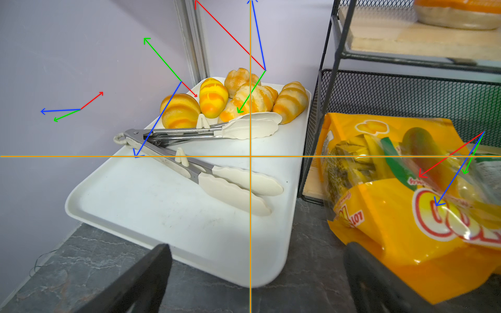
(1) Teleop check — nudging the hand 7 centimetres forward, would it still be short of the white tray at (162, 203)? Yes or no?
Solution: Yes
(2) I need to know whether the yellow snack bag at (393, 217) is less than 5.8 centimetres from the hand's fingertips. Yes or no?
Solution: No
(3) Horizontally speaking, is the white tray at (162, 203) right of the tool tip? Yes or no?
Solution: No
